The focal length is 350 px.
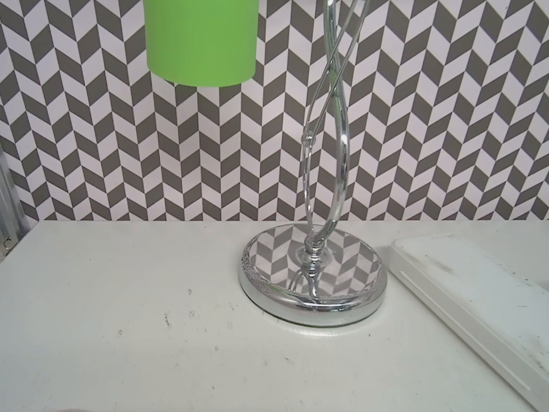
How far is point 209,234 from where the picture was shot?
1.392 feet

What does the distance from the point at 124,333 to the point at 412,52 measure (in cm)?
41.5

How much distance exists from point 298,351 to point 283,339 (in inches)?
0.61

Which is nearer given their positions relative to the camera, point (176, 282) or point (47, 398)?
point (47, 398)

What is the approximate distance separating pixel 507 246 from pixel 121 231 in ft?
1.476

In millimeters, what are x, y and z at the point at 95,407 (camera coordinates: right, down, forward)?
(-124, 132, 217)

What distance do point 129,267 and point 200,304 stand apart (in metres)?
0.093

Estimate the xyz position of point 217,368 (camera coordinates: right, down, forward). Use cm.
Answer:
(-4.4, 11.8, 26.1)

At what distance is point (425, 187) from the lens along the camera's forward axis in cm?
52.1

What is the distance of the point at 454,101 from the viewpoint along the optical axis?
1.592 feet

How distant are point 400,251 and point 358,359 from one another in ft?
0.463

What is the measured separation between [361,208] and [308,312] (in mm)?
228

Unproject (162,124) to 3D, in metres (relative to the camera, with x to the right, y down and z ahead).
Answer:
(-0.138, -0.093, 0.422)

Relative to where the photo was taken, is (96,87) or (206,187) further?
(206,187)

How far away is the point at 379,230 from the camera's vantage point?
481mm

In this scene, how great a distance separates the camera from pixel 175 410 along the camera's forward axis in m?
0.225

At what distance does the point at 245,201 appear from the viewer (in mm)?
479

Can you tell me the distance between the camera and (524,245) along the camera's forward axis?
0.468 m

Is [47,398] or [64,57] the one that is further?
[64,57]

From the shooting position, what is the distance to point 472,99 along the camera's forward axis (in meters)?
0.489

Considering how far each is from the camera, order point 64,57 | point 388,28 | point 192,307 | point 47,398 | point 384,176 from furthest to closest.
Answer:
point 384,176 → point 388,28 → point 64,57 → point 192,307 → point 47,398

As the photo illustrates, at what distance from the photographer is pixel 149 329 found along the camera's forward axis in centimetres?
28.3

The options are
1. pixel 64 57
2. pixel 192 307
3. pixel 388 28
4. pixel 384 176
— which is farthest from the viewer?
pixel 384 176
